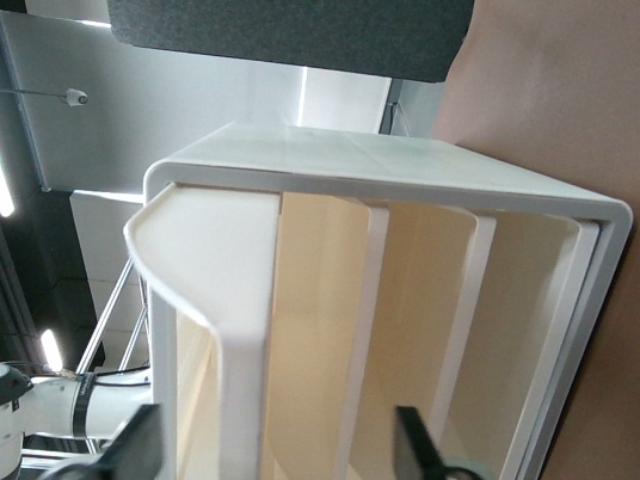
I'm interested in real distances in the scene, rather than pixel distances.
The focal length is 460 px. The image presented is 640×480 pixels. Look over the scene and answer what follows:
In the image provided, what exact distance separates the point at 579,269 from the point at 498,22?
1.137ft

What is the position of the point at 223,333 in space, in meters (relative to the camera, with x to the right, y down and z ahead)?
(-0.025, 0.024, 0.117)

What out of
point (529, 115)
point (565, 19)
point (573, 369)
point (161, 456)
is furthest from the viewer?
point (529, 115)

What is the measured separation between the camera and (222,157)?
0.950 feet

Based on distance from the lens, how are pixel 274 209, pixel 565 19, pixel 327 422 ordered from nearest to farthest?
pixel 274 209
pixel 327 422
pixel 565 19

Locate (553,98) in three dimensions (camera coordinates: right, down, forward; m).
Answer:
(0.196, -0.119, 0.399)

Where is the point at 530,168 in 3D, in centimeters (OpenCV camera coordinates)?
(18.8, -6.3, 42.1)

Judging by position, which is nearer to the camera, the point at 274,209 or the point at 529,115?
the point at 274,209

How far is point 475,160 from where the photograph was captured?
417mm

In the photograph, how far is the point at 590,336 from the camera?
314 millimetres

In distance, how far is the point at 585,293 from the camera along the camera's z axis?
30.1 cm

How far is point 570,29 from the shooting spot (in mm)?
387

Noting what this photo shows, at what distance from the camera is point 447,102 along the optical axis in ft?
2.16

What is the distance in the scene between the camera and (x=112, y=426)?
574 mm

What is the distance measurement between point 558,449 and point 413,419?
0.26 meters

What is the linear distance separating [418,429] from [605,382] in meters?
0.22

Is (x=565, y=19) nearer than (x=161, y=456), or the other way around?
(x=161, y=456)

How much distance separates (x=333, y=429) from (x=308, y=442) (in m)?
0.05

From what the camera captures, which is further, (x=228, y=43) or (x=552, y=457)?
(x=228, y=43)

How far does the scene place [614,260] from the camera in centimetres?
29.3

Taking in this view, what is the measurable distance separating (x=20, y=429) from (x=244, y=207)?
1.692ft

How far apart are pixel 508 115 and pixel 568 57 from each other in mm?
95

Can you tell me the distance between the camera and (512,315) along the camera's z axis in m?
0.35
